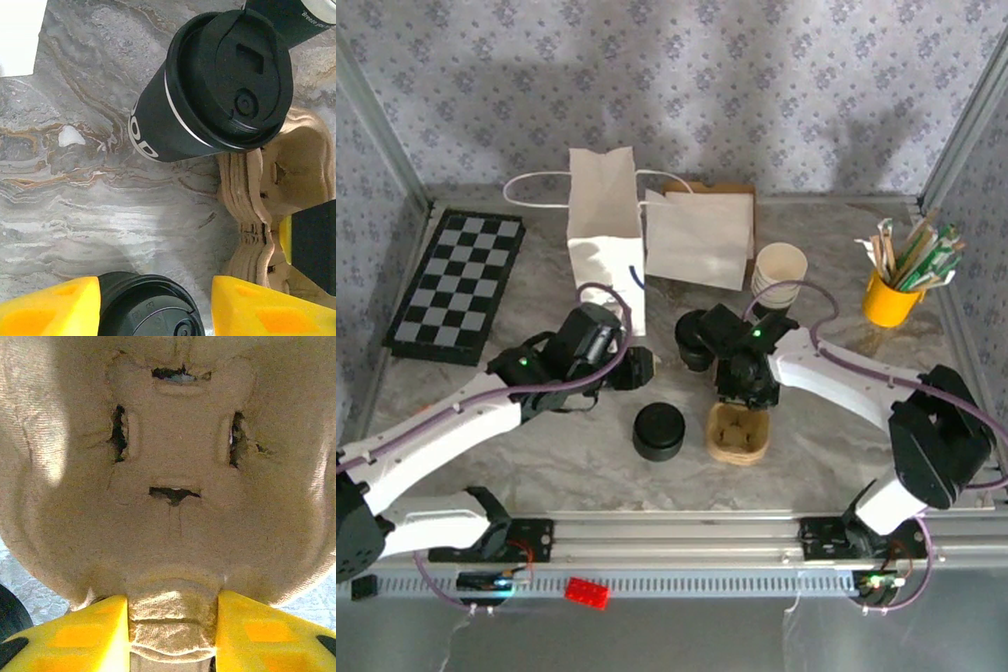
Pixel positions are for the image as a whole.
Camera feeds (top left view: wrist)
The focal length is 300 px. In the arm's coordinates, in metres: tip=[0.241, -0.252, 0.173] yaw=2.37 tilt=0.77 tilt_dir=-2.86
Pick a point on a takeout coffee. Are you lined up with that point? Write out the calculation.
Takeout coffee: pixel (224, 81)
Where the gripper would land, going straight down: (66, 263)
Gap right in the image ~ 0.056 m
Gap up in the image ~ 0.102 m
Image right, in the arm's axes = (cos(yaw), sin(yaw)) = (cos(2.37), sin(2.37)) = (-0.717, 0.697)
Image up, in the arm's axes = (-sin(yaw), cos(yaw)) = (-0.697, -0.717)
Move = gap right * image right + gap up * image up = 0.056 * (-0.717, 0.697) + 0.102 * (-0.697, -0.717) = (-0.111, -0.034) m
Goal = tip + move = (0.241, -0.252) + (-0.111, -0.034) = (0.130, -0.286) m
Length of the move = sqrt((-0.111)**2 + (-0.034)**2) = 0.116 m
Lined up (within 0.02 m)? 0.116 >= 0.02, so no
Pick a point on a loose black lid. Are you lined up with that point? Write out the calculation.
Loose black lid: pixel (147, 326)
Where the gripper would land, going straight down: (66, 263)
Gap right in the image ~ 0.037 m
Gap up in the image ~ -0.034 m
Image right, in the arm's axes = (cos(yaw), sin(yaw)) = (cos(2.37), sin(2.37)) = (-0.717, 0.697)
Image up, in the arm's axes = (-sin(yaw), cos(yaw)) = (-0.697, -0.717)
Move = gap right * image right + gap up * image up = 0.037 * (-0.717, 0.697) + (-0.034) * (-0.697, -0.717) = (-0.003, 0.050) m
Goal = tip + move = (0.241, -0.252) + (-0.003, 0.050) = (0.238, -0.202) m
Length of the move = sqrt((-0.003)**2 + 0.050**2) = 0.050 m
Lined up (within 0.02 m)? 0.050 >= 0.02, so no
